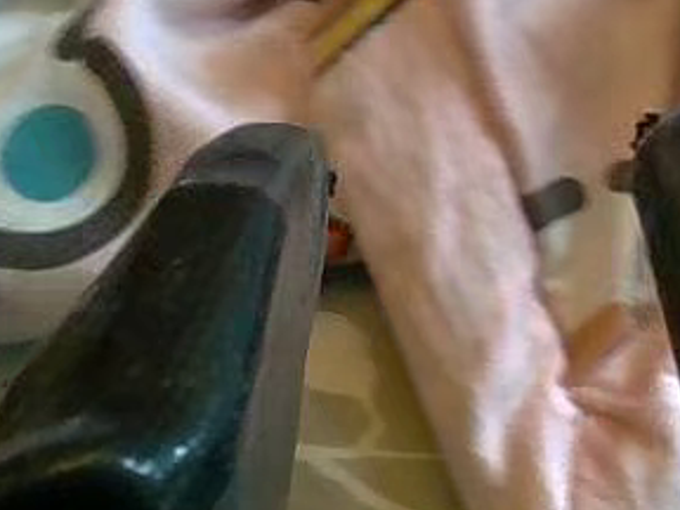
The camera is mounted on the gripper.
Estimate depth: point (544, 494). [m] Format: JSON

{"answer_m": 0.218}

Between point (433, 197) and point (544, 494), how far is it in m? Format: JSON

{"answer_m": 0.077}

What's the camera depth reading for point (315, 180) in m? Format: JSON

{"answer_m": 0.098}

depth of point (501, 336)
[m] Format: JSON

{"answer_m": 0.232}

What distance is point (433, 197) from the camera at in m? Format: JSON

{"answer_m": 0.243}

How distant is point (471, 504) from point (315, 180) in m? Format: JSON

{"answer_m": 0.149}

please estimate depth for point (452, 173)
[m] Format: JSON

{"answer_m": 0.244}

